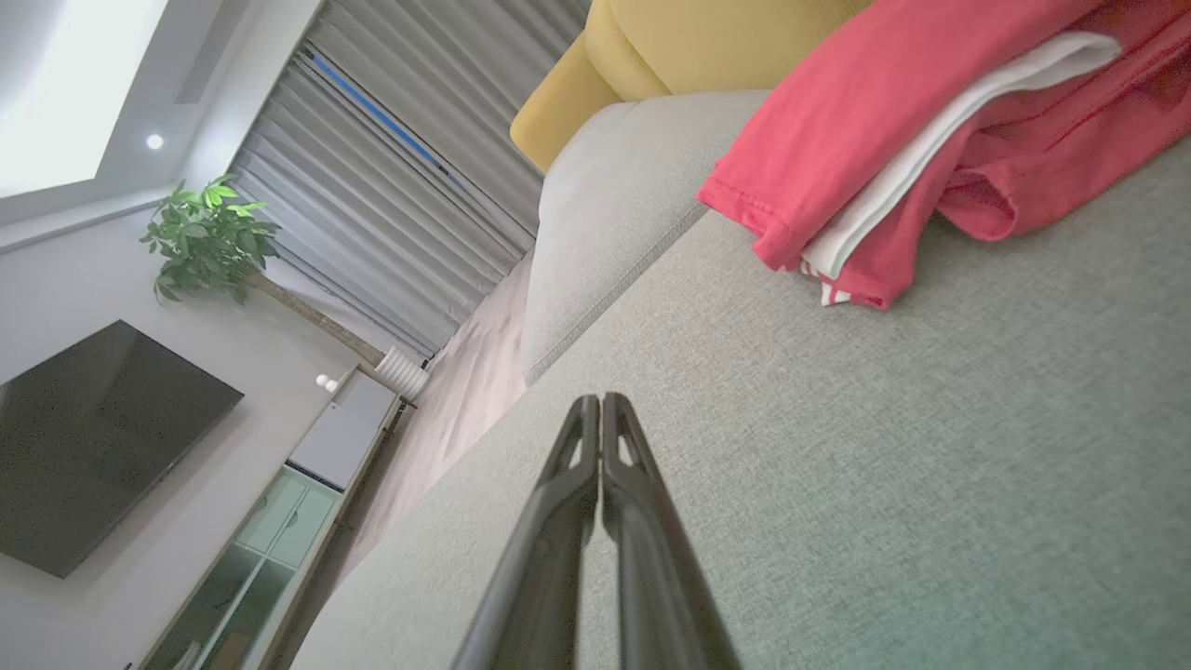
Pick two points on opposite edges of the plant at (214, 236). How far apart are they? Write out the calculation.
Real size ≈ 77.0 cm
Endpoints: (170, 299), (241, 198)
Size in pixels = sqrt((241 - 170)^2 + (299 - 198)^2) = 123 px
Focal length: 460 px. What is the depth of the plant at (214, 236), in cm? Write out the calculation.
Depth = focal length * real size / size in pixels = 460 * 77.0 / 123 = 288.0 cm
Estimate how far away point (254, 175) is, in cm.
331.9
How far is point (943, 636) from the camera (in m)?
0.118
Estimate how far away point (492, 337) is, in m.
2.648
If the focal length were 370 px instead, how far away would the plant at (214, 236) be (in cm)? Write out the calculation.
Depth = focal length * real size / size in pixels = 370 * 77.0 / 123 = 231.6 cm
